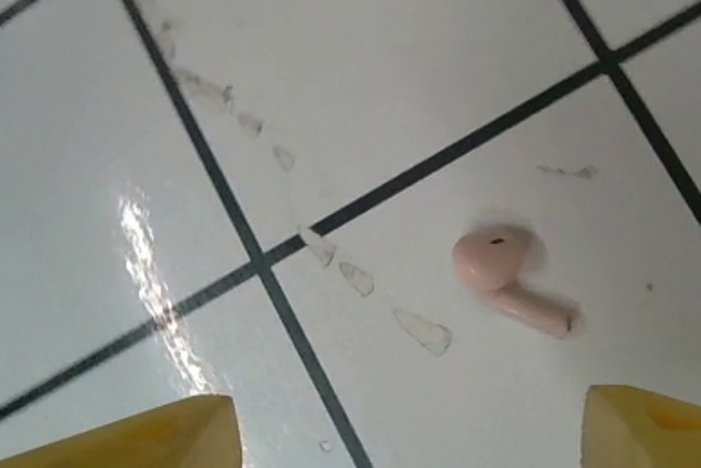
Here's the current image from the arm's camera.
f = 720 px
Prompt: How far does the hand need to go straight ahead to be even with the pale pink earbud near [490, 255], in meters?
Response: 0.08

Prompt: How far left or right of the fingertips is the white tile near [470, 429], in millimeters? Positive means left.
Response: -17

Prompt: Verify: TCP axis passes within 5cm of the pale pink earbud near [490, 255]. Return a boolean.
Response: True

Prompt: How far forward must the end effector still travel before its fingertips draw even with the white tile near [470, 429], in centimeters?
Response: 6

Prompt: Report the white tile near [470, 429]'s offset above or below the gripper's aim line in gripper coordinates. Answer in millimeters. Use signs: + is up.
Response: -60

